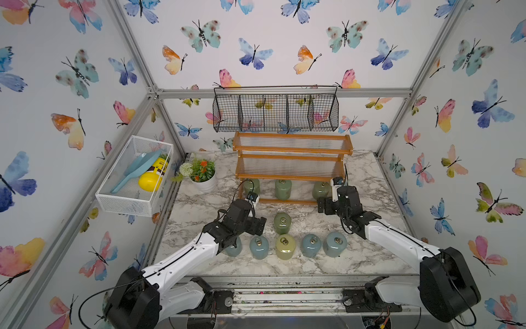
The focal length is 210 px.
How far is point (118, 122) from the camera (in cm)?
78.1
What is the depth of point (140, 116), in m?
0.831
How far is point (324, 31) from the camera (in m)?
0.791
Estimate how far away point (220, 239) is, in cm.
56.8
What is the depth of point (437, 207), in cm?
83.7
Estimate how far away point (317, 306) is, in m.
0.747
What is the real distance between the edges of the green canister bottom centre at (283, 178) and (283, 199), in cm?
10.9
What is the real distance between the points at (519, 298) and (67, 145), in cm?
132.4
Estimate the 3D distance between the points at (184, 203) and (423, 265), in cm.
95.5
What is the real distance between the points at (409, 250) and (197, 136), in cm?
109.1
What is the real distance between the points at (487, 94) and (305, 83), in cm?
61.6
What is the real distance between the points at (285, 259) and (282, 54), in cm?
84.2
